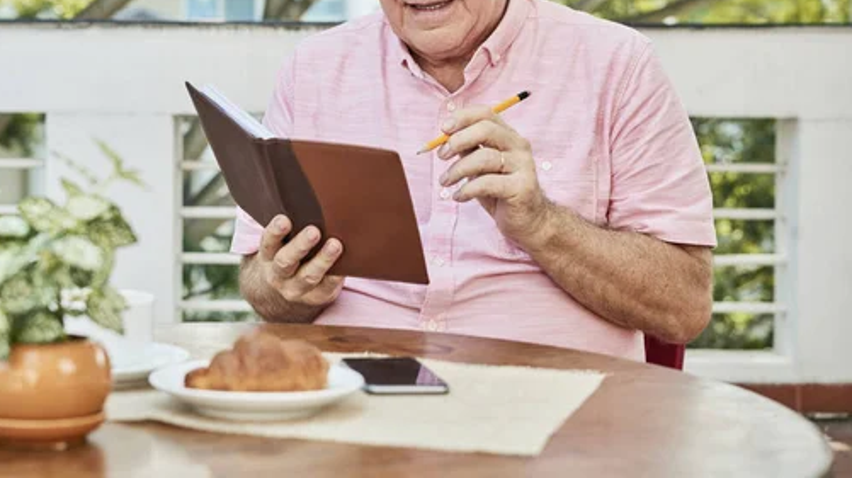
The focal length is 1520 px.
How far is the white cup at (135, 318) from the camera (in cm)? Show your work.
Edges: (136, 289), (136, 341)
True size ≈ 5.4 cm
Size in pixels = 341 − 289 = 52 px
Depth = focal length × true size ÷ size in pixels = 1520 × 5.4 ÷ 52 = 157.8 cm
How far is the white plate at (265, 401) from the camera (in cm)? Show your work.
Edges: (149, 383), (361, 390)
True size ≈ 19.7 cm
Size in pixels = √((361 − 149)² + (390 − 383)²) = 212 px
Depth = focal length × true size ÷ size in pixels = 1520 × 19.7 ÷ 212 = 141.2 cm
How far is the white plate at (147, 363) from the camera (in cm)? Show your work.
Edges: (111, 369), (190, 356)
True size ≈ 8.5 cm
Size in pixels = √((190 − 111)² + (369 − 356)²) = 80 px
Depth = focal length × true size ÷ size in pixels = 1520 × 8.5 ÷ 80 = 161.5 cm
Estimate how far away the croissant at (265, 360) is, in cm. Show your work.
Edges: (188, 372), (328, 371)
True size ≈ 13.1 cm
Size in pixels = √((328 − 188)² + (372 − 371)²) = 140 px
Depth = focal length × true size ÷ size in pixels = 1520 × 13.1 ÷ 140 = 142.2 cm
